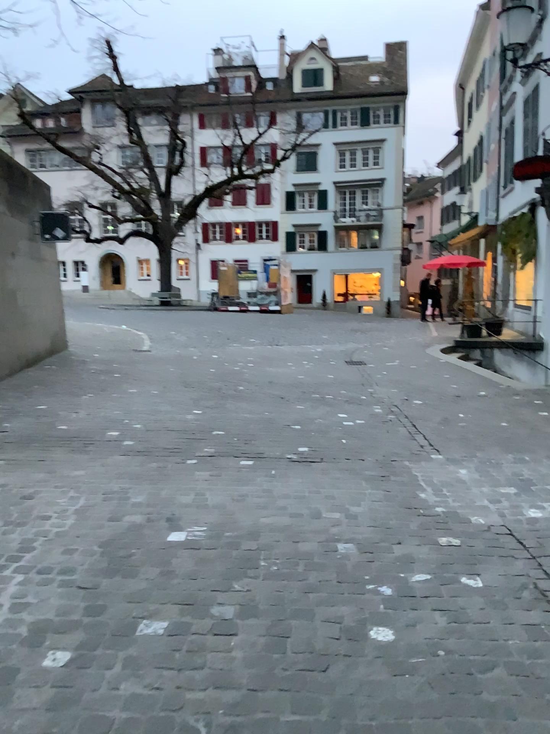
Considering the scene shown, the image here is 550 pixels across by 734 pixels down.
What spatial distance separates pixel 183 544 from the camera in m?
3.11

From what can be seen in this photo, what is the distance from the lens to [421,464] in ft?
15.1

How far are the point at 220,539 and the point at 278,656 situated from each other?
105 centimetres

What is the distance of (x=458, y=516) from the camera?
3.58 meters

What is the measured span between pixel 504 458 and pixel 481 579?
2.09 meters

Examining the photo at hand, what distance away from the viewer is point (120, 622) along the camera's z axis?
2373mm

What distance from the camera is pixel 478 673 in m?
2.11

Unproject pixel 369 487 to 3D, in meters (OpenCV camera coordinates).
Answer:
(0.64, 0.86, 4.07)

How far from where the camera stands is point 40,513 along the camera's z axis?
351 centimetres

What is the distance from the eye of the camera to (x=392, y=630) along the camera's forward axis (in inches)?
93.3

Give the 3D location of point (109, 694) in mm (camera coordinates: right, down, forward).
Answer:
(-534, 1083, 1964)

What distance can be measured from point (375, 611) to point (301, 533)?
825 mm

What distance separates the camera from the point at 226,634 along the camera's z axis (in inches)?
91.1

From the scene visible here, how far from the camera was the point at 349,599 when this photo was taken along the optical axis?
261 cm

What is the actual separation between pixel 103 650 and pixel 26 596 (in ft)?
1.88

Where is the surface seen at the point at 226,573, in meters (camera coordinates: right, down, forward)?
(-0.22, 0.99, 2.81)
